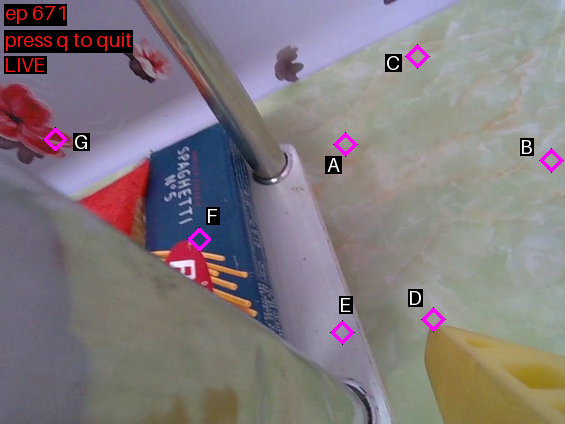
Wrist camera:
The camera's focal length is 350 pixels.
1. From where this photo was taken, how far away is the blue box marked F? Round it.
I'd say 19 centimeters.
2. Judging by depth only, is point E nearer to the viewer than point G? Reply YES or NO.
YES
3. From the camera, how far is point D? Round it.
It's roughly 22 centimeters from the lens.
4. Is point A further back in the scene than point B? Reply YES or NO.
YES
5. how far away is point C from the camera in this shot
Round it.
About 34 centimeters from the camera.
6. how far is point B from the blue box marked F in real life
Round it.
I'd say 25 centimeters.
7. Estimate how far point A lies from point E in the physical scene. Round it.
It comes to 19 centimeters.
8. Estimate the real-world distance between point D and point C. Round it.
Around 26 centimeters, point to point.
